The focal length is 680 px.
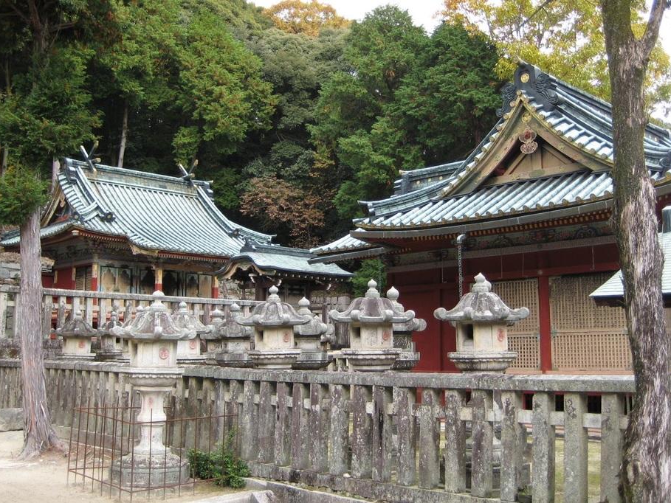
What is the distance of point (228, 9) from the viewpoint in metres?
49.8

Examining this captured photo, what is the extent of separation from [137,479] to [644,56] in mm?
7135

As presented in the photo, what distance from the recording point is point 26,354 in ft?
36.3

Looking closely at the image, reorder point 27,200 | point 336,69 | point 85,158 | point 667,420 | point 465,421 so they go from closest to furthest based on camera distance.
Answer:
point 667,420 → point 465,421 → point 27,200 → point 85,158 → point 336,69

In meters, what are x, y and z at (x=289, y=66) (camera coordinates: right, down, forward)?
(-2.88, -11.68, 43.12)

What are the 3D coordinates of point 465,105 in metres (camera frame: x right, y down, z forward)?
(5.86, -6.57, 30.74)

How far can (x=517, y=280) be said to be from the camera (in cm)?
1412

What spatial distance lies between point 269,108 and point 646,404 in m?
37.8

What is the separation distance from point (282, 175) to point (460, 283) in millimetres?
26284

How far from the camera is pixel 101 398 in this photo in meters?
11.2

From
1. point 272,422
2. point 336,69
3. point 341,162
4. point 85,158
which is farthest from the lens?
point 336,69

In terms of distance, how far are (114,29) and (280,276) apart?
12.9 metres

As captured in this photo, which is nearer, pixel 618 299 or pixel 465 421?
pixel 465 421

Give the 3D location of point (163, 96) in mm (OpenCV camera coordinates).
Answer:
(-9901, -8906, 39590)

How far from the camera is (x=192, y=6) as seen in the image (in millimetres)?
48030

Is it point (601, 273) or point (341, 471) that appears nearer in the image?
point (341, 471)

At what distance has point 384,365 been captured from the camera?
8178 millimetres

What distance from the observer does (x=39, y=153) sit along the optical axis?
11307 mm

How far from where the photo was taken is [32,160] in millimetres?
11380

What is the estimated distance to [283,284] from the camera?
83.7 ft

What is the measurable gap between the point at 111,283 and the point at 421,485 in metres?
19.9

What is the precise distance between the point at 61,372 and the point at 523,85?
10.8 m
